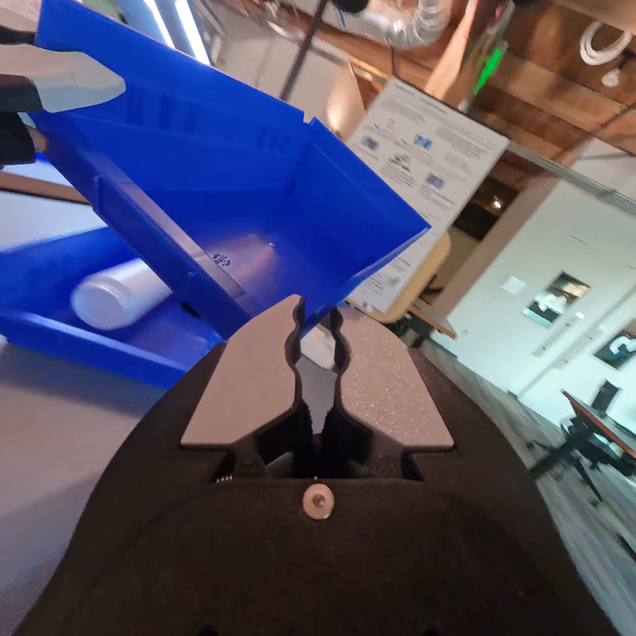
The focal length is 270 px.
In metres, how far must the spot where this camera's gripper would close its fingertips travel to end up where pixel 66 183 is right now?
0.769

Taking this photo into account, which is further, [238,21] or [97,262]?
[238,21]

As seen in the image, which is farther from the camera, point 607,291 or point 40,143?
point 607,291

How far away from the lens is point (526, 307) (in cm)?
408.5

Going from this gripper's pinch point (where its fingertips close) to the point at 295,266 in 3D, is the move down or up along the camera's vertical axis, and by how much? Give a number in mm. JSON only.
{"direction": "up", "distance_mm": 48}

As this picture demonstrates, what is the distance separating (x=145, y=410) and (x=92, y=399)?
0.165ft

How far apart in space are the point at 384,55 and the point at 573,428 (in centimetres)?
519.0

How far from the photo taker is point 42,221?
48.8 centimetres

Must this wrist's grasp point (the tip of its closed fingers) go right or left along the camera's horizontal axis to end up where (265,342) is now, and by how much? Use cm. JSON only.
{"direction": "left", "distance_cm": 1.7}

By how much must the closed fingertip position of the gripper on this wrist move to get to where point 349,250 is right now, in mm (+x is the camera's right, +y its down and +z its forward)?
(47, -88, 239)

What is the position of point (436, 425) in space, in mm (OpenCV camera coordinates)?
(31, 28, 69)

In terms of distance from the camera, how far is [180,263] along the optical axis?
0.143 m

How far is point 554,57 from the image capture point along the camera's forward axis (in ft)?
9.228

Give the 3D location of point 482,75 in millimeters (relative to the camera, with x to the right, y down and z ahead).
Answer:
(1697, -2501, 2747)

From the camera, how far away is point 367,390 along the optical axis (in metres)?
0.078

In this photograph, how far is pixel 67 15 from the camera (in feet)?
0.448

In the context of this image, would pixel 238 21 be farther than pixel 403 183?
Yes

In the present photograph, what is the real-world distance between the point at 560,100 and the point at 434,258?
4213 mm

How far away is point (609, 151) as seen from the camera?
3.419m

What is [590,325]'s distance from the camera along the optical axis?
3870mm

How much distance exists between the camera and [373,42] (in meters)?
3.722

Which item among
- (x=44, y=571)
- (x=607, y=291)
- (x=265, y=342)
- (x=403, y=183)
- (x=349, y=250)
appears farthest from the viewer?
(x=607, y=291)

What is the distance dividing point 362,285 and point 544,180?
544.1 cm

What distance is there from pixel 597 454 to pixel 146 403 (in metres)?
3.678

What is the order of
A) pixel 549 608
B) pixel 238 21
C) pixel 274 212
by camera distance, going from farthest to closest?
pixel 238 21, pixel 274 212, pixel 549 608

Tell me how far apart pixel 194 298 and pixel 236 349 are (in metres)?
0.072

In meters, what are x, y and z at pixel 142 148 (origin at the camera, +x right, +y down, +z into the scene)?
(-0.135, -0.130, 0.206)
